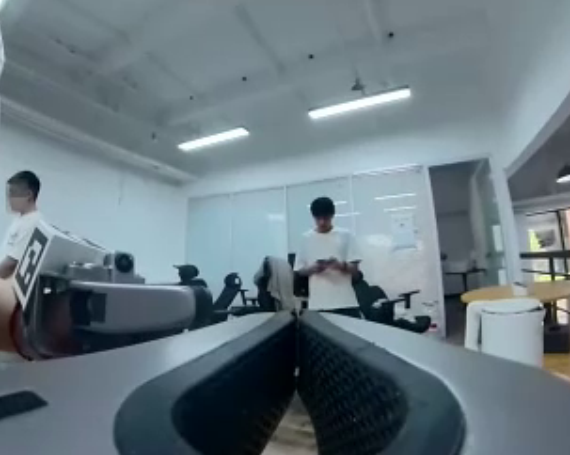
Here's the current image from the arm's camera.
Q1. Depth to pixel <475, 66>, please. Answer in metres.
A1. 3.04 m.

Q2. From where this photo was taken, how far away is pixel <506, 269>? Answer in metres.
A2. 3.13 m.

Q3. Say whether pixel <226, 136> sits closer to the lens than pixel <362, 10> does.
A3. No.

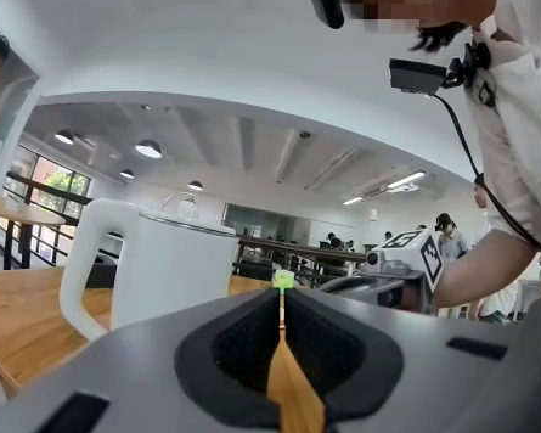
Q4. Depth to pixel <286, 195>, please. Answer in metres.
A4. 6.18 m.

Q5. From where this photo was taken, how far away is pixel <394, 49>? Answer in metres.
A5. 1.54 m.

Q6. Say whether pixel <370, 141> sits closer to the lens than pixel <315, 201> does.
A6. Yes.

